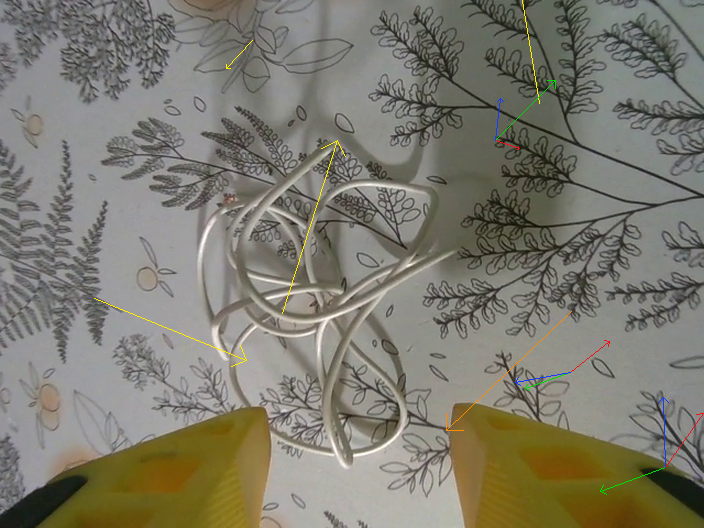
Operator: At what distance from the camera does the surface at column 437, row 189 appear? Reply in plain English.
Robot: Along the camera's viewing axis, the surface at column 437, row 189 is 107 millimetres out.
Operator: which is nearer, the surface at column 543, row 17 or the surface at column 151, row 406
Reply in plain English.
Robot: Comparing the surface at column 543, row 17 with the surface at column 151, row 406, the nearer to the camera is the surface at column 543, row 17.
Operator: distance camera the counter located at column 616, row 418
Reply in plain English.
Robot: The depth of the counter located at column 616, row 418 is 96 millimetres.
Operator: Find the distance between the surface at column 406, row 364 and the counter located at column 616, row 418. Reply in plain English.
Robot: Measured in 3D, the distance from the surface at column 406, row 364 to the counter located at column 616, row 418 is 49 millimetres.
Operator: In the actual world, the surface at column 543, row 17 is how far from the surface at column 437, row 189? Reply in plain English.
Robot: Taking depth into account, the surface at column 543, row 17 and the surface at column 437, row 189 are 45 millimetres apart.
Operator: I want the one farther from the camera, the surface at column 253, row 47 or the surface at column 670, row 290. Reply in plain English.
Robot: Between the surface at column 253, row 47 and the surface at column 670, row 290, the one lying at greater depth is the surface at column 253, row 47.
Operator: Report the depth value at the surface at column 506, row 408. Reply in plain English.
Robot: The surface at column 506, row 408 lies at roughly 104 millimetres from the camera.
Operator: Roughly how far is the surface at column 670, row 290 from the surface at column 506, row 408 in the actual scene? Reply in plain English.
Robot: The Euclidean distance from the surface at column 670, row 290 to the surface at column 506, row 408 measures 45 millimetres.
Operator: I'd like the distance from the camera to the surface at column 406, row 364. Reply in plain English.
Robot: The depth at the surface at column 406, row 364 is 112 millimetres.
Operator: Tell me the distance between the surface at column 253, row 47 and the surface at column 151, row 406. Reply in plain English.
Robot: The surface at column 253, row 47 and the surface at column 151, row 406 are 117 millimetres apart.
